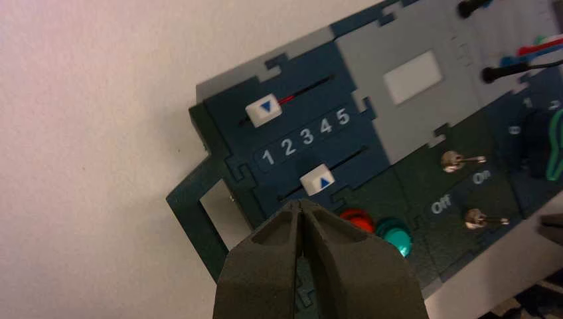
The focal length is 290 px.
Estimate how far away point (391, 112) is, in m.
0.210
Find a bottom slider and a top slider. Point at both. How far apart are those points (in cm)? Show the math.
Bottom slider: pixel (317, 181), depth ≈ 18.0 cm
Top slider: pixel (263, 109), depth ≈ 16.8 cm
Gap in the image plane ≈ 5.4 cm
Depth gap = 18.0 - 16.8 = 1.2 cm
Distance = sqrt(gap in the image plane^2 + depth gap^2) = sqrt(5.4^2 + 1.2^2) = 5.5 cm
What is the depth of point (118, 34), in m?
0.237
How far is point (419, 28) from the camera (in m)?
0.215
